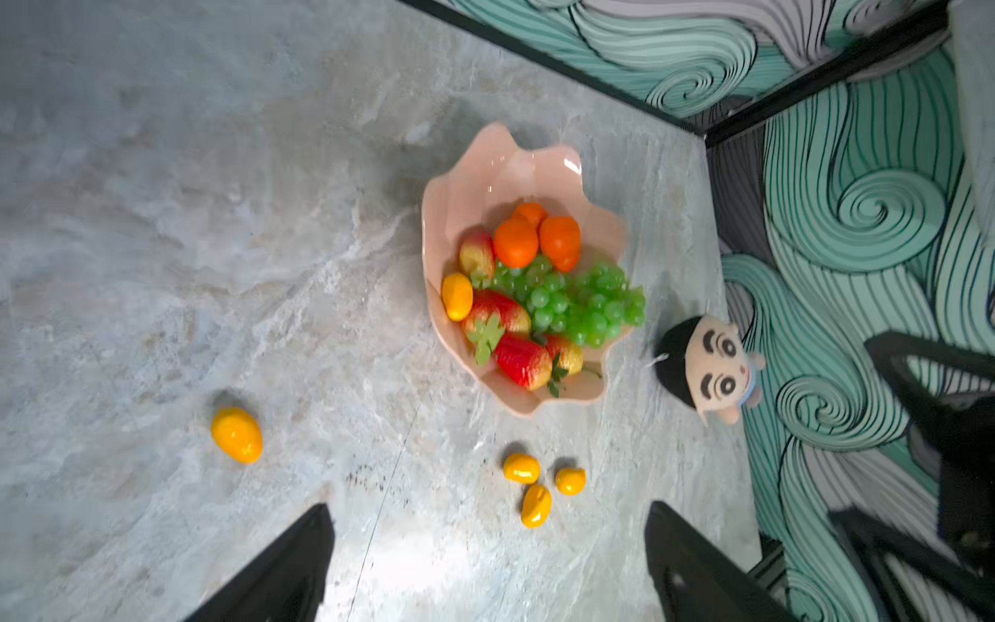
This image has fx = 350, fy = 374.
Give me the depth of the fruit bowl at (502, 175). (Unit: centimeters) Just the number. 34.7
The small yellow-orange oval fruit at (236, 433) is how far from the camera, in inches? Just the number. 9.0
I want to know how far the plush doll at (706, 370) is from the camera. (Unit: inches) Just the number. 17.0
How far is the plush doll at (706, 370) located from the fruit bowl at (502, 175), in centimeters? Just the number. 33.1
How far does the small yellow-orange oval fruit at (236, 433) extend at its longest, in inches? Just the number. 1.5
